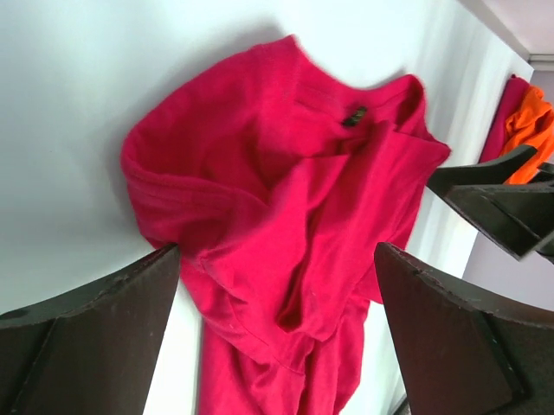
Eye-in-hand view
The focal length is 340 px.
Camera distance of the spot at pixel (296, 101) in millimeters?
179 mm.
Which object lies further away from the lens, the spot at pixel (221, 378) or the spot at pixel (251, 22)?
The spot at pixel (221, 378).
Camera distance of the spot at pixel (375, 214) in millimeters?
292 mm.
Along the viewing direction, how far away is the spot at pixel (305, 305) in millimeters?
229 mm.
